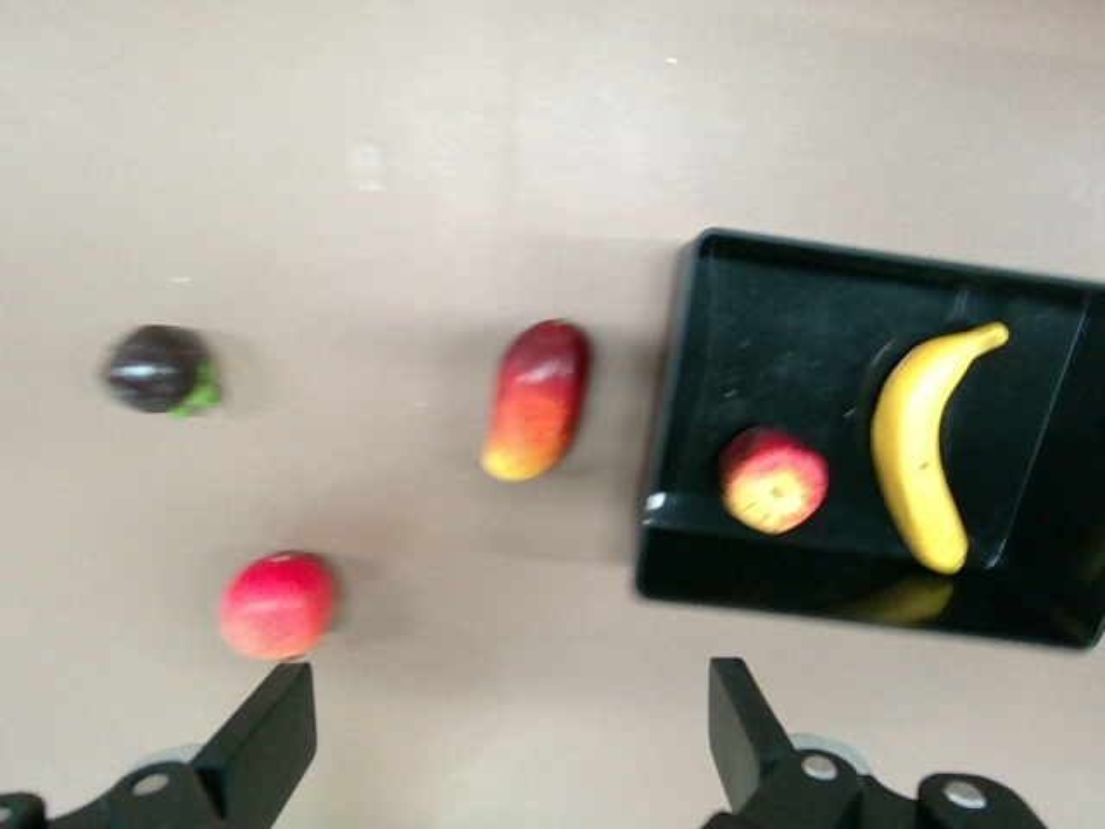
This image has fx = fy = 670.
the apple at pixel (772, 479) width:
3 inches
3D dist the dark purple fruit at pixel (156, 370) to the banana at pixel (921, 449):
21 inches
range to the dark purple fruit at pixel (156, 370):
18 inches
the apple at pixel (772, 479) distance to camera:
18 inches
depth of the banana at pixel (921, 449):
19 inches
